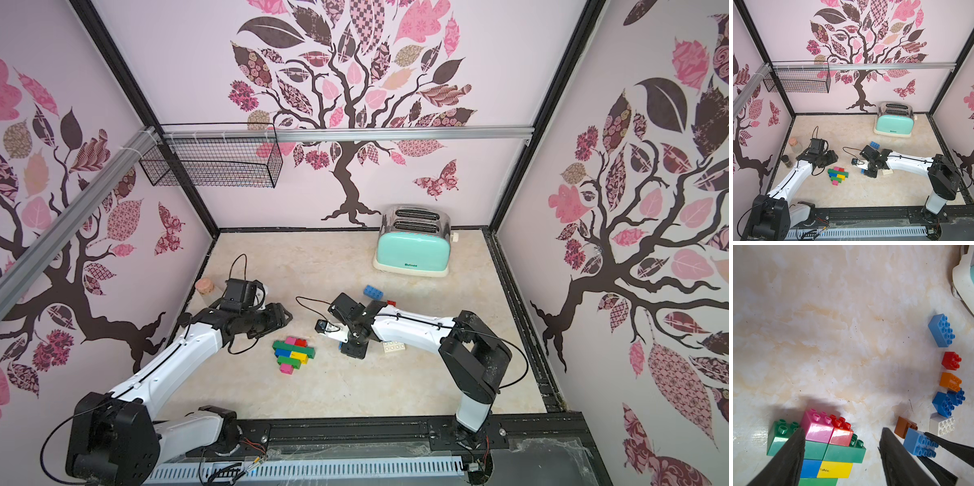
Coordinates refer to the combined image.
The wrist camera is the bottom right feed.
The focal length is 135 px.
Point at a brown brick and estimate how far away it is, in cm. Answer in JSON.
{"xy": [905, 427], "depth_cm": 25.0}
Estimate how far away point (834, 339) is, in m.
0.191
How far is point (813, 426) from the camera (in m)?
0.152
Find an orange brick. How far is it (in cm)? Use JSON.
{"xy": [949, 381], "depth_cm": 30.9}
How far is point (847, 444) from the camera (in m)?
0.175
